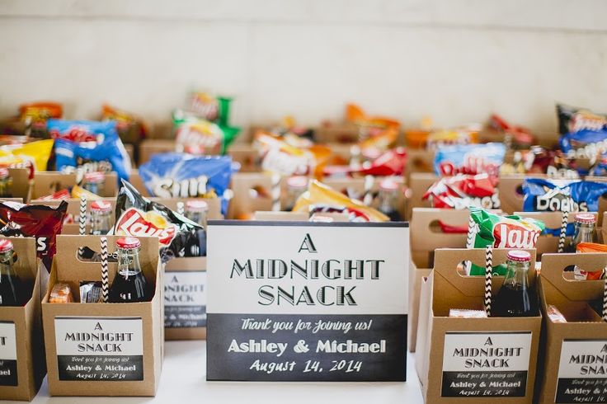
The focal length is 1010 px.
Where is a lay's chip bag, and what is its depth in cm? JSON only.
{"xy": [157, 224], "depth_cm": 142.3}
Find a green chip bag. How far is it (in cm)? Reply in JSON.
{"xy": [501, 234], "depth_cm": 136.4}
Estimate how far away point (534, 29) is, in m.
2.130
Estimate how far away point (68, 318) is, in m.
1.282
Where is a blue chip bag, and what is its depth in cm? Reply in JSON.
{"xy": [187, 176], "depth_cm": 166.4}
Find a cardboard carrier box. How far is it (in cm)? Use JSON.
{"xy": [103, 326], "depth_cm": 128.3}
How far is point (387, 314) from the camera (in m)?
1.345
